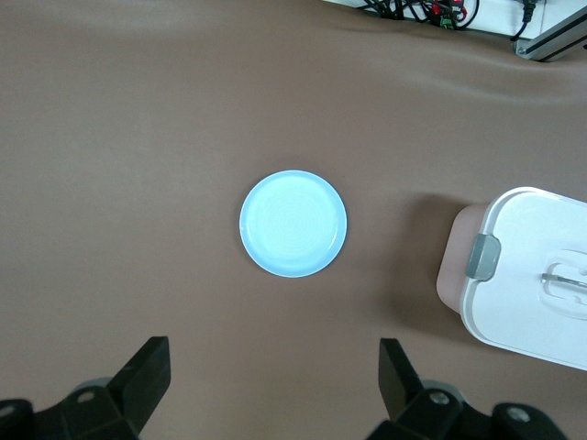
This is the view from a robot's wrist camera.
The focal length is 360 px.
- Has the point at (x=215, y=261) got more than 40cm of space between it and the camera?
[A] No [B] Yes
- B
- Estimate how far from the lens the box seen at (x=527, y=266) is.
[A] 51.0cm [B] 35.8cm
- A
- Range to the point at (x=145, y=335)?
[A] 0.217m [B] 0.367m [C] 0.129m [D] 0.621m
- D
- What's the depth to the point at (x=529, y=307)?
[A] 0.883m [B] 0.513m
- B
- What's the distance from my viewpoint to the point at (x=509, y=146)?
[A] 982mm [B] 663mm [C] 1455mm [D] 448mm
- B
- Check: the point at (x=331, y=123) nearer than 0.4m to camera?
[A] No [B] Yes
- A
